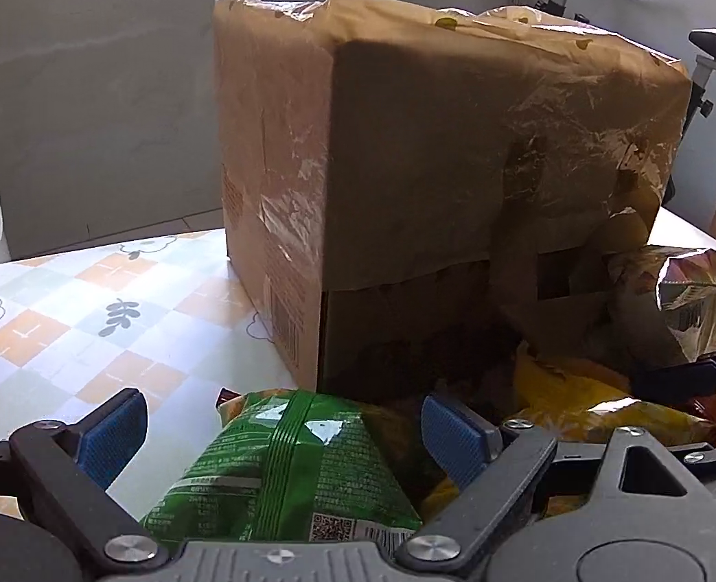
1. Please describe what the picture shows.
A dark gripper with blue finger pads is positioned before a green package, with yellow packaging and a large brown box on a table with a checked, leaf-patterned covering.
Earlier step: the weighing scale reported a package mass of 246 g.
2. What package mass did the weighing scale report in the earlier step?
246 g
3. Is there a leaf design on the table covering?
Yes, the table covering has a leaf design on it.
4. The cardboard box at (430, 167) is how far from the camera (inches)? Reply in plain English.
By my estimate, the cardboard box at (430, 167) is 9.0 inches from the camera.
5. Which is nearer to us in this shot, the surface at (414, 166) or the surface at (47, 517)? Reply in plain English.
When the surface at (414, 166) and the surface at (47, 517) are compared by distance to the camera, the closer is the surface at (47, 517).
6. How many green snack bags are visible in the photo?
One green bag
7. how far away is the surface at (449, 454) from the camera in this shot
Measure in inches. Reply in plain English.
In camera coordinates, the surface at (449, 454) has a depth of 4.9 inches.
